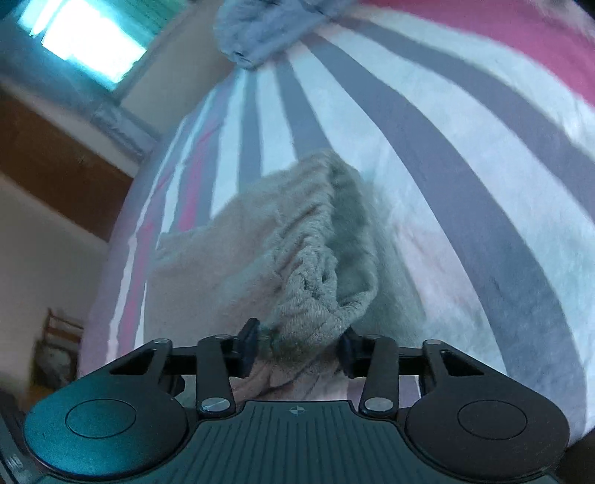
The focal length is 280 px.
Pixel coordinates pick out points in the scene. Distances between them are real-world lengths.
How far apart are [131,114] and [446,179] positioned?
187.1 centimetres

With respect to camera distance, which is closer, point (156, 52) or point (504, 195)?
point (504, 195)

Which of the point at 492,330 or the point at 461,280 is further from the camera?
the point at 461,280

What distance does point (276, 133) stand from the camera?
414 mm

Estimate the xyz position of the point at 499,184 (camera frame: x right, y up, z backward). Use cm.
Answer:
(15.6, 5.8, -16.9)

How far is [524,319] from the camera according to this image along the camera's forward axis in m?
0.13

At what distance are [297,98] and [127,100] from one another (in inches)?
60.96

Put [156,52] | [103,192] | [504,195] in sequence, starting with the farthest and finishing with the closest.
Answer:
[103,192] > [156,52] > [504,195]

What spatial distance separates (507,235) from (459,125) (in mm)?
126

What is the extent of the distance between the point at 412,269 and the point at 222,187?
353 millimetres

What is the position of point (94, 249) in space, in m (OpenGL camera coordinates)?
(-1.840, 0.091, -1.982)

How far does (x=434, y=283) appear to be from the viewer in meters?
0.18

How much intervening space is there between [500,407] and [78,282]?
2.58 m

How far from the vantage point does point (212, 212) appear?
16.89 inches

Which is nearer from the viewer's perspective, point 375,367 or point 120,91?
point 375,367

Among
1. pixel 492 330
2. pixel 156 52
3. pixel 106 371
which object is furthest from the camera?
pixel 156 52

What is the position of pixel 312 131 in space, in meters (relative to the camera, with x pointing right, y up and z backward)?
(0.017, 0.177, -0.355)

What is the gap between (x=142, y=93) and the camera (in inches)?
50.29

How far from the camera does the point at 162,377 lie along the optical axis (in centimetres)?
6.9

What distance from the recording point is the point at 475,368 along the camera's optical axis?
67 millimetres

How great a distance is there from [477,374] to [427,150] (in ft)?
0.72

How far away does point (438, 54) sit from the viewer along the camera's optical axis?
0.27 meters

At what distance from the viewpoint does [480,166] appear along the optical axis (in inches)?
7.30
